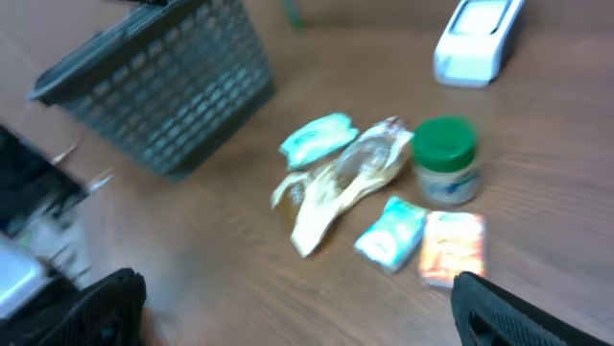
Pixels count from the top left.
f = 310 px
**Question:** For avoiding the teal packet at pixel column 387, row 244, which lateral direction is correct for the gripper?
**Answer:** left

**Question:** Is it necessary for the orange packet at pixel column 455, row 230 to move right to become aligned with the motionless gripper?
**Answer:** no

